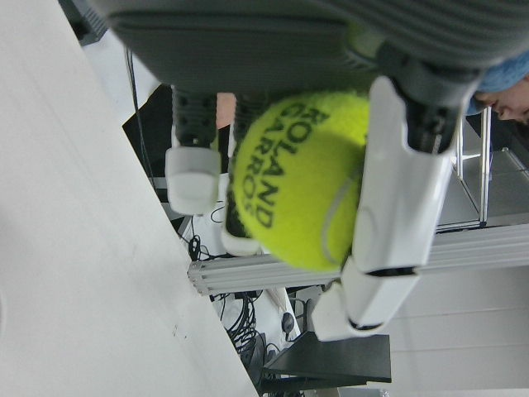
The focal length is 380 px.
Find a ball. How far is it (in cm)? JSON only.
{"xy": [301, 178], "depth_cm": 10.0}
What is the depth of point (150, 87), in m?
0.843
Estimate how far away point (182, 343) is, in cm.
65.6
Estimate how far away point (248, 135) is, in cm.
11.2
